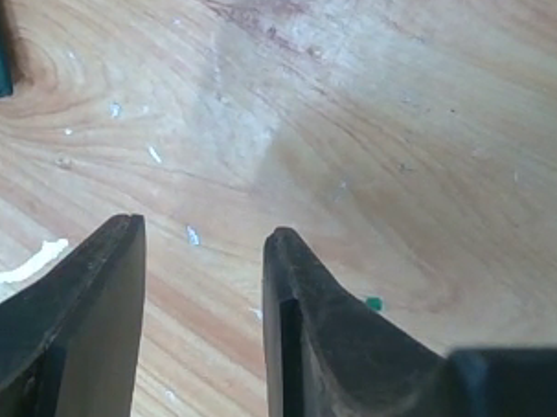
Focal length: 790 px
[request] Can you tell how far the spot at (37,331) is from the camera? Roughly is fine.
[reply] approx. 9 centimeters
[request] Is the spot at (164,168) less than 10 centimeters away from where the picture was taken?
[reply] no
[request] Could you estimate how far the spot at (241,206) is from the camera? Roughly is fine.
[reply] approx. 18 centimeters
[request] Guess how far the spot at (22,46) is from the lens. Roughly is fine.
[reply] approx. 19 centimeters
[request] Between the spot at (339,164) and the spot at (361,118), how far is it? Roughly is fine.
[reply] approx. 1 centimeter
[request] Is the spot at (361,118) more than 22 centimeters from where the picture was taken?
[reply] no
